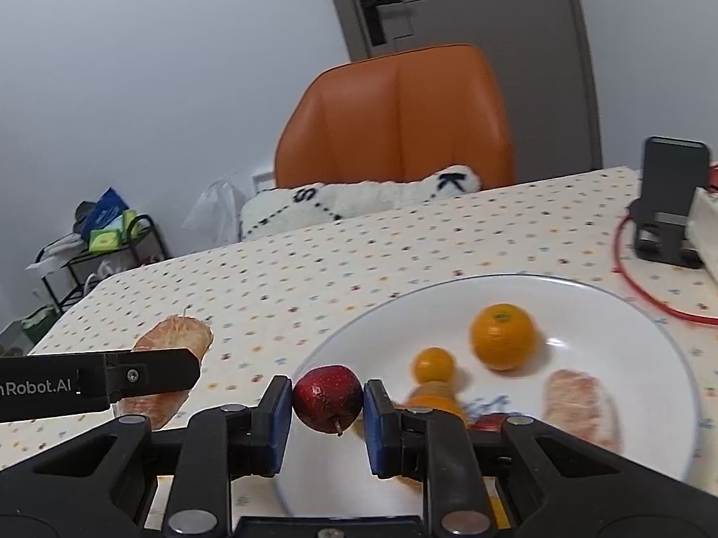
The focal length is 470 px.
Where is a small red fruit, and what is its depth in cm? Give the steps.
Pixel: (329, 393)
Opposite edges: (305, 374), (352, 422)
Apparent span = √((352 − 305)² + (422 − 374)²) = 67 px
Physical span ≈ 1.9 cm
Distance from the camera = focal length × physical span / apparent span = 470 × 1.9 / 67 = 13.3 cm
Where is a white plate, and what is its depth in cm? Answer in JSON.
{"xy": [596, 333], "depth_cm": 22.7}
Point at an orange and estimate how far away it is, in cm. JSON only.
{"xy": [502, 333], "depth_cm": 24.0}
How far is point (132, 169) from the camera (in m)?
1.857
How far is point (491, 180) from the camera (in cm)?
64.7
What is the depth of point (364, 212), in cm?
77.1
